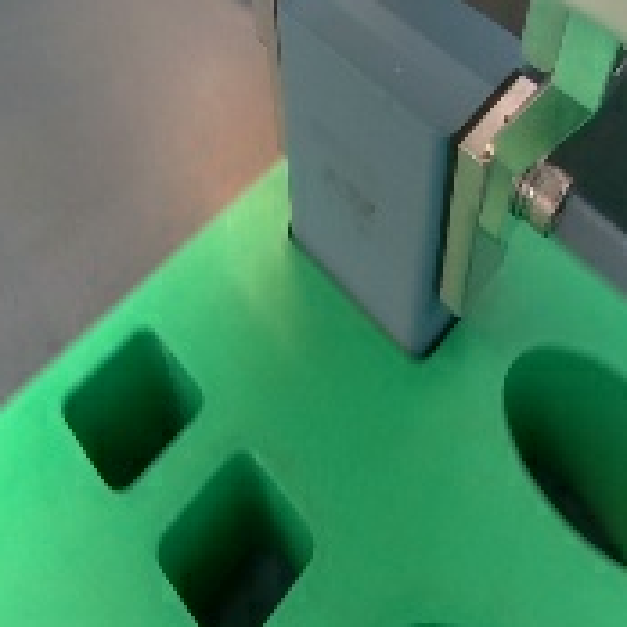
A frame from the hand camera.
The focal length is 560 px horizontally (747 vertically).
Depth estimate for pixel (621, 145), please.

~21.9 centimeters

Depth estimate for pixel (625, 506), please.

~16.2 centimeters

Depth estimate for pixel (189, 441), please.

~13.9 centimeters

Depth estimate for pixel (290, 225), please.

~16.7 centimeters

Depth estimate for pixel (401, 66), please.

~11.3 centimeters

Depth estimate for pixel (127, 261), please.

~23.0 centimeters

